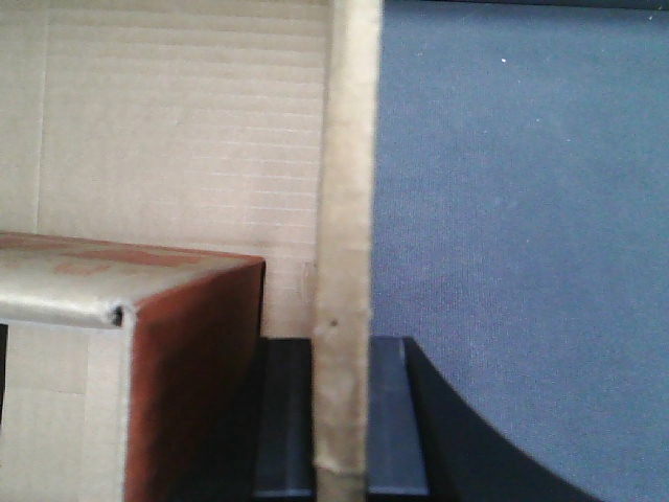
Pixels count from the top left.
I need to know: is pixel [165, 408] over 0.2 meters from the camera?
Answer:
No
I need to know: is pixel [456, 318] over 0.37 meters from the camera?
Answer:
Yes
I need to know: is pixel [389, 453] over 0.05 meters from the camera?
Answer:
Yes
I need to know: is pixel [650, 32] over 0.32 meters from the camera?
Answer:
Yes
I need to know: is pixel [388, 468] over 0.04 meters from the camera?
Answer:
Yes
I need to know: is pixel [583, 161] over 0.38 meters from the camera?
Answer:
Yes
